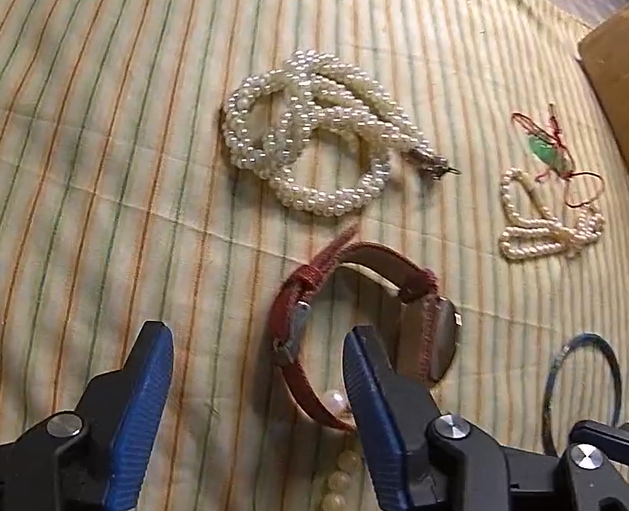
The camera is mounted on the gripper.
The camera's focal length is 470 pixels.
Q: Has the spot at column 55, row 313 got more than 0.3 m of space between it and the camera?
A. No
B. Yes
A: A
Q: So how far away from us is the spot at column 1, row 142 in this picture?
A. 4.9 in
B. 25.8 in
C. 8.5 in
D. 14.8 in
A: A
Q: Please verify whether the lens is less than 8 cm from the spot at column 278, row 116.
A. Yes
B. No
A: B
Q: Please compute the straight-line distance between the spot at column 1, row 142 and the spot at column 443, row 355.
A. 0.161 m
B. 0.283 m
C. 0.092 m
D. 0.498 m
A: A
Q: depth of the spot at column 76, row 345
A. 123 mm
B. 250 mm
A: A
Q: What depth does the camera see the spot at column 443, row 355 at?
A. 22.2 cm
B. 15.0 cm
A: B
